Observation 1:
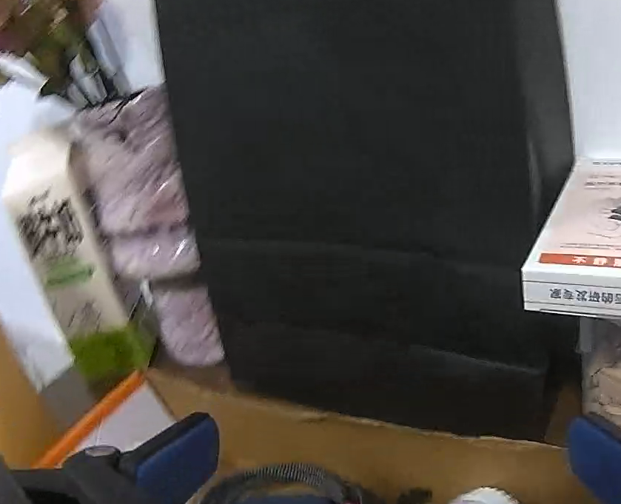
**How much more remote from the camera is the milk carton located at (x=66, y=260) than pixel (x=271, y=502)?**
17 centimetres.

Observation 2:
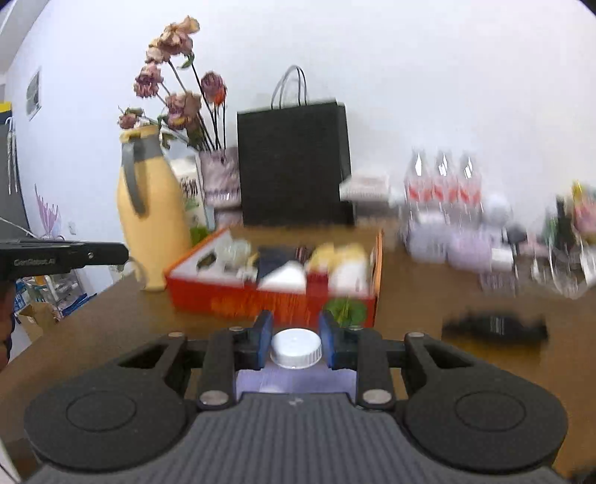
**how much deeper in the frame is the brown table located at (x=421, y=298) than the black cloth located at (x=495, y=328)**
14 centimetres.

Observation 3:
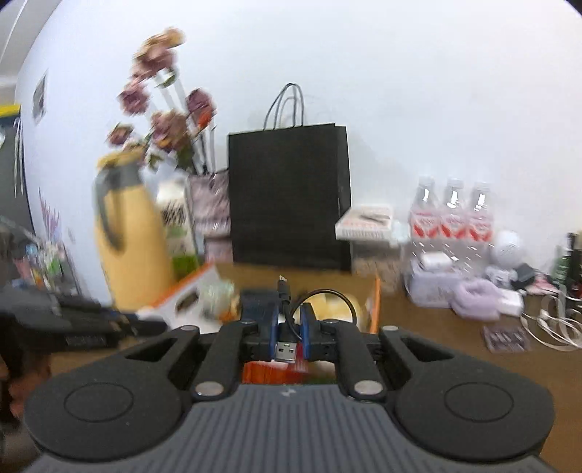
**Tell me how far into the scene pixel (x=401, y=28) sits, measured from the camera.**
40 centimetres.

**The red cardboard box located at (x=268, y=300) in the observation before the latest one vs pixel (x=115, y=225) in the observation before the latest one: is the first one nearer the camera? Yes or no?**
Yes.

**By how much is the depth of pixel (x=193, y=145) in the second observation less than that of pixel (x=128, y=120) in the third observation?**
13 centimetres.

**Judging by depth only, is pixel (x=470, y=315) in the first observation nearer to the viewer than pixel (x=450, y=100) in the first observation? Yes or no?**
No.

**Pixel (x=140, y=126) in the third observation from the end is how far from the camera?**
38 centimetres.

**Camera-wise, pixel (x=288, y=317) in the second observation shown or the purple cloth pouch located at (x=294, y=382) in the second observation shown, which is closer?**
The purple cloth pouch located at (x=294, y=382) in the second observation shown.

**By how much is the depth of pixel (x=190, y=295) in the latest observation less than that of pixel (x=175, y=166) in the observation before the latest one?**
19 centimetres.

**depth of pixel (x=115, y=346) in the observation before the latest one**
34 centimetres.

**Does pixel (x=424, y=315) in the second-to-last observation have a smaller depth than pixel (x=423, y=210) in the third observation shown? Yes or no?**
Yes.

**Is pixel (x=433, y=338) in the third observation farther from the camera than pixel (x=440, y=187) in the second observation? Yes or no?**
No.

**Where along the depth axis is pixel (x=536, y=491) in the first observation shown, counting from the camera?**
23 centimetres.

